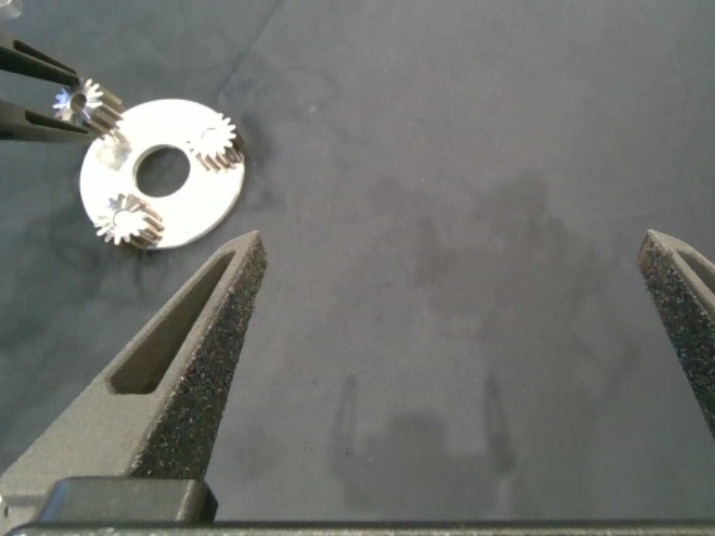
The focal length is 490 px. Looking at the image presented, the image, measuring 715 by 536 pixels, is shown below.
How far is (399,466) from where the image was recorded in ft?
1.157

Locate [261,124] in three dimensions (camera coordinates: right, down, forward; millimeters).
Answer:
(-85, -129, 445)

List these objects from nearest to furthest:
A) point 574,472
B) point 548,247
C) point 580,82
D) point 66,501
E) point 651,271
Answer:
point 66,501 < point 651,271 < point 574,472 < point 548,247 < point 580,82

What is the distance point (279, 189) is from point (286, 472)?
0.227 metres

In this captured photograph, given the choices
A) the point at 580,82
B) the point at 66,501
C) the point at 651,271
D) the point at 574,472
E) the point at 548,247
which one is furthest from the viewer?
the point at 580,82

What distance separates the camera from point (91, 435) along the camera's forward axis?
0.075 m

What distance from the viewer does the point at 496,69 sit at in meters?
0.435

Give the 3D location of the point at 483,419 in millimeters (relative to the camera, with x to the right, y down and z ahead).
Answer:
(95, 114, 355)

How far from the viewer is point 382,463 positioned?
1.164 feet

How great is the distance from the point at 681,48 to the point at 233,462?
1.741 feet

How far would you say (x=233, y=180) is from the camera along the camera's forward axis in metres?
0.427

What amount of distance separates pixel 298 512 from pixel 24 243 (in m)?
0.320

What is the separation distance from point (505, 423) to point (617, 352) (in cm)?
10.4

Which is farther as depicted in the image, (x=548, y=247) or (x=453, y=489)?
(x=548, y=247)

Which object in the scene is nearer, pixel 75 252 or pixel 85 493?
pixel 85 493

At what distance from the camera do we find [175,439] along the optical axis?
82 mm

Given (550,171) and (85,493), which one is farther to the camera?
(550,171)

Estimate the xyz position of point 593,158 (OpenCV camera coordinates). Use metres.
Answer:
(0.206, -0.096, 0.401)

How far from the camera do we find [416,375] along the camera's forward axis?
14.53 inches

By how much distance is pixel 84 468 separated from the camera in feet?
0.232

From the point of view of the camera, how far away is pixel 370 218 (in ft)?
1.341

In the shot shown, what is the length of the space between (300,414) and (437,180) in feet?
0.723

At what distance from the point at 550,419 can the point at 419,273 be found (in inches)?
5.91
